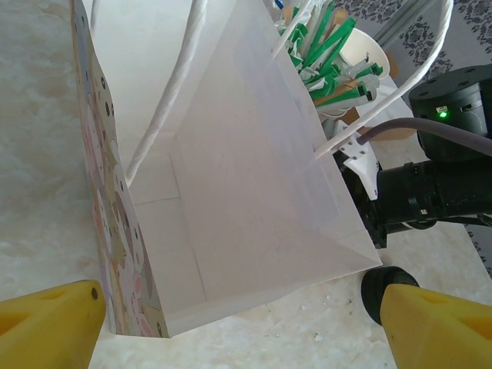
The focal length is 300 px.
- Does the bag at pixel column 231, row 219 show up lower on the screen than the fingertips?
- No.
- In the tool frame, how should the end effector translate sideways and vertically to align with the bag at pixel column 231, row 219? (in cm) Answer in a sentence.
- To center the bag at pixel column 231, row 219 on the tool axis, the gripper moves 1.1 cm to the left and 8.4 cm down.
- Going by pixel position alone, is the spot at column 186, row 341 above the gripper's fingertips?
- No.
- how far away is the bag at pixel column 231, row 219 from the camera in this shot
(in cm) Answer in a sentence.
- In this image, the depth of the bag is roughly 29.2 cm.
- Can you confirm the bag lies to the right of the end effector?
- no
